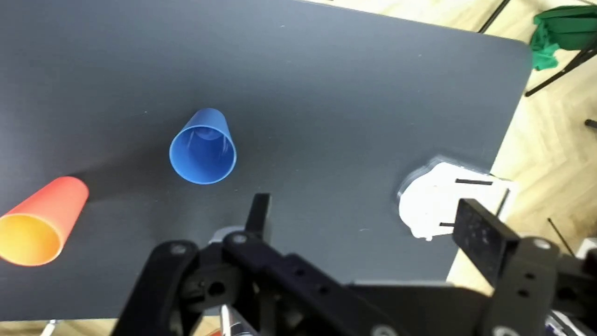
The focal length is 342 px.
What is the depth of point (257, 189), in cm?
69.0
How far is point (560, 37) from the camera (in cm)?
143.6
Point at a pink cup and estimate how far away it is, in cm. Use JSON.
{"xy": [58, 202], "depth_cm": 53.0}
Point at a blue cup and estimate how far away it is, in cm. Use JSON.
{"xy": [202, 154], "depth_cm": 57.4}
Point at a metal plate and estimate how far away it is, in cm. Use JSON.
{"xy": [424, 205], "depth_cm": 77.2}
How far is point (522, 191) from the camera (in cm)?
193.8
